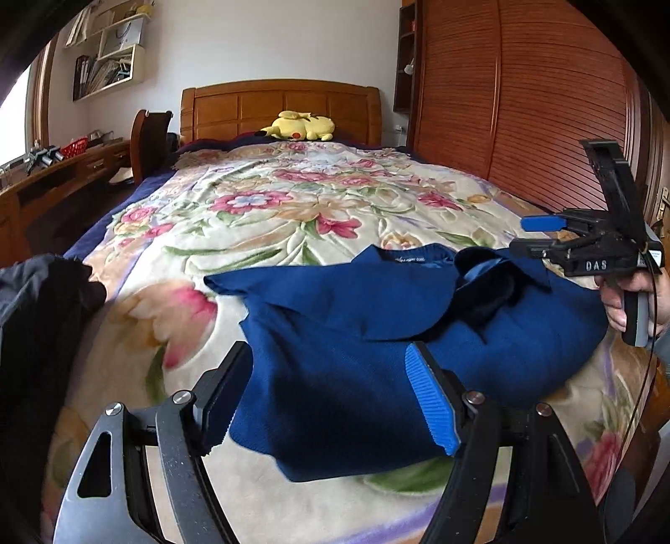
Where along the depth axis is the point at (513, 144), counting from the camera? 78.9 centimetres
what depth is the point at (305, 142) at 139.4 centimetres
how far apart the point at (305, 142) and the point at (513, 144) 114.4 centimetres
